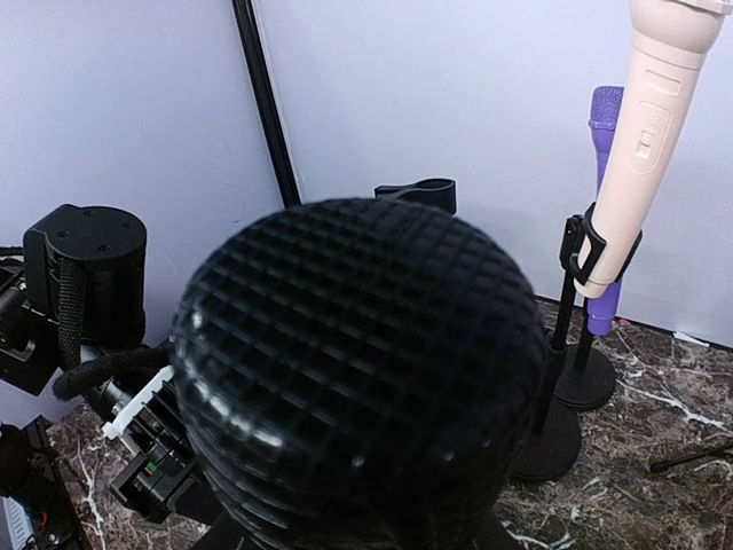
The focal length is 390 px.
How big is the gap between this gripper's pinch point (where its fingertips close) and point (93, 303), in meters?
0.156

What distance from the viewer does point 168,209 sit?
698mm

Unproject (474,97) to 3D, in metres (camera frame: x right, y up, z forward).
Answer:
(0.177, 0.265, 0.525)

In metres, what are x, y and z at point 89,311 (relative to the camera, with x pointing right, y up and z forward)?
(-0.135, -0.018, 0.168)

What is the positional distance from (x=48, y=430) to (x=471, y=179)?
856mm

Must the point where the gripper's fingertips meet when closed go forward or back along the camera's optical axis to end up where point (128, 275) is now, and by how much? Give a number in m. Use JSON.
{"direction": "forward", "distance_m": 0.083}

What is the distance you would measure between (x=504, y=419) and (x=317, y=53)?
0.758 meters

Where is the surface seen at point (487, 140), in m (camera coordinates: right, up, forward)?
(0.200, 0.206, 0.550)

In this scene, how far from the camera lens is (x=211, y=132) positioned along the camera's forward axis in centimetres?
73.0

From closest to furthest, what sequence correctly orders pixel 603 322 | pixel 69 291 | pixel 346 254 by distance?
pixel 346 254 → pixel 69 291 → pixel 603 322

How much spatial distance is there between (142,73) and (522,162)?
26.53 inches

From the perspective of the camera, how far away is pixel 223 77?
0.717 metres

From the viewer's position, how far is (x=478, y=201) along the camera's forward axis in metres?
0.618

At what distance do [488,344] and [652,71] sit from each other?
16.3 centimetres

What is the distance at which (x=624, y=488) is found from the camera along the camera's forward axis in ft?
1.001

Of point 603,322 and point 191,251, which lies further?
point 191,251

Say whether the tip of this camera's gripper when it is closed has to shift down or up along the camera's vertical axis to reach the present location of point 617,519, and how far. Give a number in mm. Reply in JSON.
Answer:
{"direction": "down", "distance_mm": 193}

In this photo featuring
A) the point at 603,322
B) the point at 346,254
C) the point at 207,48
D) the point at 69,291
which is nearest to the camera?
the point at 346,254

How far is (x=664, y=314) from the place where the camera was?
476mm

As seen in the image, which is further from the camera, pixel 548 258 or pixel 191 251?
pixel 191 251

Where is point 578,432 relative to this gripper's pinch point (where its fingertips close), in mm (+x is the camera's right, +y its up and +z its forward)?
(250, -123, 274)

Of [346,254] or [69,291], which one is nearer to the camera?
[346,254]

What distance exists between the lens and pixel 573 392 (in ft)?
1.358

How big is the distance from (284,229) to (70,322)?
0.176 metres

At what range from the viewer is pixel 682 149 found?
0.361 m

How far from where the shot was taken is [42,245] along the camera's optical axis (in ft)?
0.522

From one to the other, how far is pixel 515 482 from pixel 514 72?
0.538m
